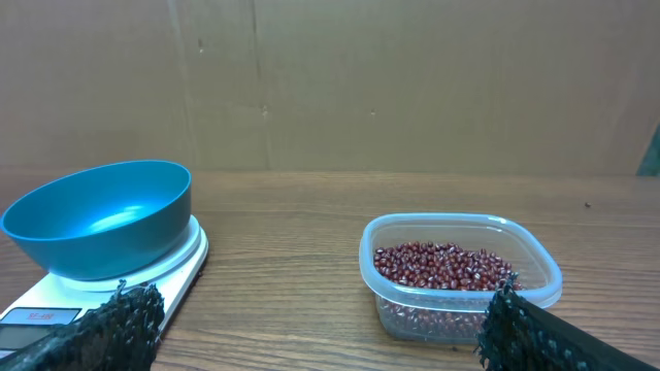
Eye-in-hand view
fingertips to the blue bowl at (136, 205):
40.5 cm
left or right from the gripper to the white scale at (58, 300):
left
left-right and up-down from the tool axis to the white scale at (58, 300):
left: 25.8 cm, down: 16.2 cm
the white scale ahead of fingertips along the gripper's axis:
16.9 cm
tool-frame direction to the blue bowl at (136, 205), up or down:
down
